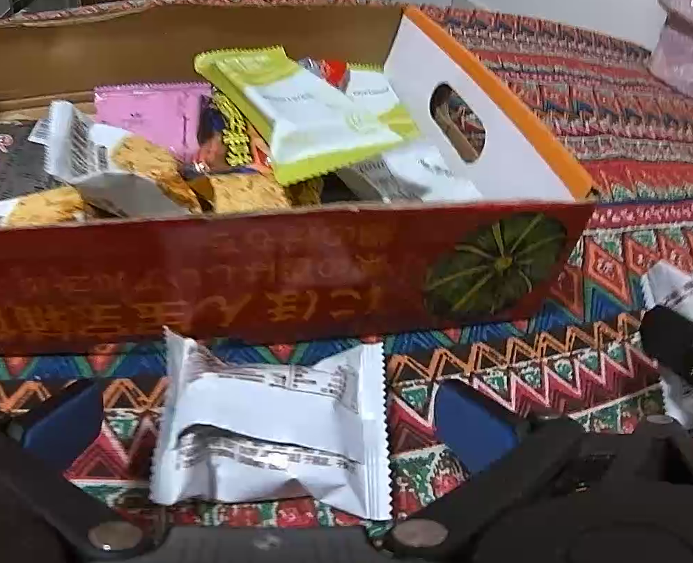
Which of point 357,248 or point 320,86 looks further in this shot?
point 320,86

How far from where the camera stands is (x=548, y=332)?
227 mm

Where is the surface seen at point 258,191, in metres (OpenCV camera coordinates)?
(-0.034, -0.035, 0.199)

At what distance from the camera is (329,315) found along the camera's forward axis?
0.193 meters

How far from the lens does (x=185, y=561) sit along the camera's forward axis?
5.3 centimetres

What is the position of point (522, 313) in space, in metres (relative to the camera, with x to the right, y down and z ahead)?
(0.079, 0.015, 0.225)

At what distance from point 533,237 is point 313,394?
99 millimetres

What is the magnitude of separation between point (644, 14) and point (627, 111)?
50.5 centimetres

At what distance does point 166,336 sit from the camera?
17.0 centimetres

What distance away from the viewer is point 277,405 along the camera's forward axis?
15.2 centimetres

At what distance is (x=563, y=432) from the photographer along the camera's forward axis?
9.3 cm

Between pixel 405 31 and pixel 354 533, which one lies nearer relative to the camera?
pixel 354 533

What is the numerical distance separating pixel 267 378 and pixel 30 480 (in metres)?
0.096

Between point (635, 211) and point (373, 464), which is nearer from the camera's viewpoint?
point (373, 464)

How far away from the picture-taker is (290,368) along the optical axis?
16.6 centimetres

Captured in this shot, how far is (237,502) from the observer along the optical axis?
153mm

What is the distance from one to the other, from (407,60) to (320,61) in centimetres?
6.2

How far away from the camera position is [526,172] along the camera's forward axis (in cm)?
22.1

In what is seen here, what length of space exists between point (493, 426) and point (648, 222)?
0.268 meters

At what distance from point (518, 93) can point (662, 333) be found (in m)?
0.321

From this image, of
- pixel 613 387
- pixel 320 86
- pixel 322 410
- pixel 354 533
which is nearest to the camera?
pixel 354 533

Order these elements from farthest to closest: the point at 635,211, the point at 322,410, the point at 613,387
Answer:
the point at 635,211, the point at 613,387, the point at 322,410

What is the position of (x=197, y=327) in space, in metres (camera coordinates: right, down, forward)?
(-0.053, 0.017, 0.182)
